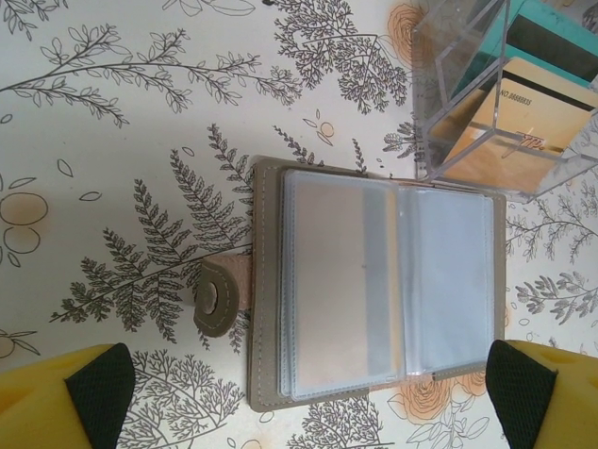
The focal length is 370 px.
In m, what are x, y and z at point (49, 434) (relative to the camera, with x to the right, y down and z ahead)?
(-0.045, 0.038, 0.066)

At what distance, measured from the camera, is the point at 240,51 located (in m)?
0.160

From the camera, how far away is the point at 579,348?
263 mm

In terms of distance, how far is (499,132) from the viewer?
7.44 inches

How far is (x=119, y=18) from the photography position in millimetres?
138

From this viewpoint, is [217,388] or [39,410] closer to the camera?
[39,410]

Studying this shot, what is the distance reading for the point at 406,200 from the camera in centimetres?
18.7

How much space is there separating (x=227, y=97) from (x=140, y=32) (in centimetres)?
4.0

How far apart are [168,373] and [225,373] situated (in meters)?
0.022

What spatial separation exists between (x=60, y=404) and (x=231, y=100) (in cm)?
12.4

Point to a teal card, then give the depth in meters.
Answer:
[539, 17], 0.175 meters

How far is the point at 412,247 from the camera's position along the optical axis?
0.184m

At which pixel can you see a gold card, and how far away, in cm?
(525, 122), 19.5 cm

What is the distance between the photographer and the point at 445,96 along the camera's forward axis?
0.193m

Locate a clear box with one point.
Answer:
(440,111)

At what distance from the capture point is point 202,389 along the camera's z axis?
13.9 cm

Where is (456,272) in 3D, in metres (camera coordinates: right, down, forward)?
(0.086, 0.026, 0.198)

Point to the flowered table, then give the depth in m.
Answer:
(111, 187), 0.131 m

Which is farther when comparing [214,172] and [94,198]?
[214,172]

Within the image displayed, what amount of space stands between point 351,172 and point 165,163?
0.287 ft

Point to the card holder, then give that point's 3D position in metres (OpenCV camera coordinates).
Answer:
(374, 291), at (0.035, 0.031, 0.170)

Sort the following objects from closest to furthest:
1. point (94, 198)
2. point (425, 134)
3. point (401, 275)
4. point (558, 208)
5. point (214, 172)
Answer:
point (94, 198) < point (214, 172) < point (401, 275) < point (425, 134) < point (558, 208)
